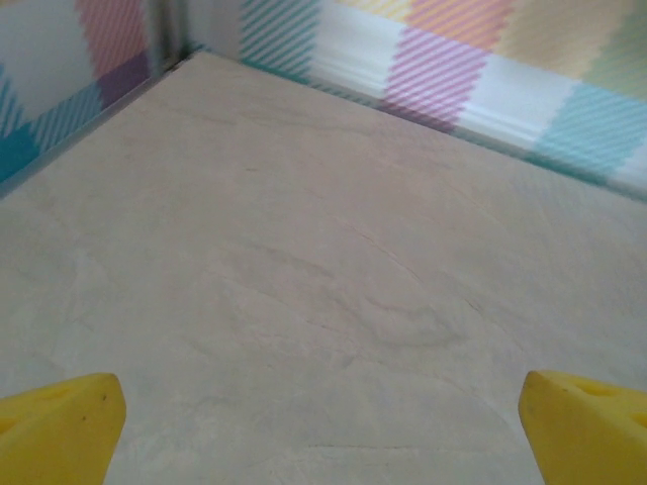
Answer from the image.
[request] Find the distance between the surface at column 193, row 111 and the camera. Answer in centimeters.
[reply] 36.9 cm
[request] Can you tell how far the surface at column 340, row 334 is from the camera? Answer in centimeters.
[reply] 24.8 cm
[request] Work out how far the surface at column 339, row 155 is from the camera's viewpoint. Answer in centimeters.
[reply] 36.5 cm
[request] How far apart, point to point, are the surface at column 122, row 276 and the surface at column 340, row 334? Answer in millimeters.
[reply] 141 mm
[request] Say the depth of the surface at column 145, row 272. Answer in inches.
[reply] 9.9 in
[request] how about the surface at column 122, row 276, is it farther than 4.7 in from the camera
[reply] yes
